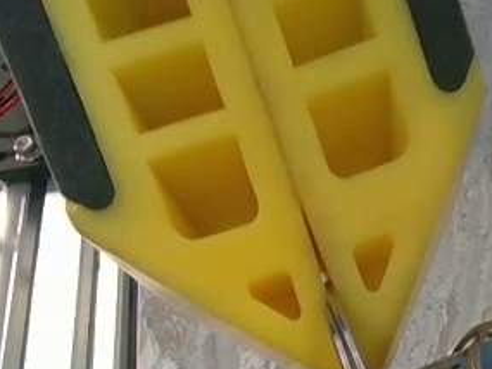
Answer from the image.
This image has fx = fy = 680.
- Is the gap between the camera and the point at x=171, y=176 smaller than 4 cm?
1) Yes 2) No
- 2)
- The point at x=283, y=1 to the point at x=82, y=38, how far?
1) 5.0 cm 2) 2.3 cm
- 2)
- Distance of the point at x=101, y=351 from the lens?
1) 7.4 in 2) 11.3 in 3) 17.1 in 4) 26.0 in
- 2)
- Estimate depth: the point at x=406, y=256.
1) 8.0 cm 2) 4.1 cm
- 1)
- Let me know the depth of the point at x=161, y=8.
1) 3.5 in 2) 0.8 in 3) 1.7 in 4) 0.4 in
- 1)
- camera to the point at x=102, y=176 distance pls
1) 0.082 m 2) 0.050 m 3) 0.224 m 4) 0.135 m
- 1)
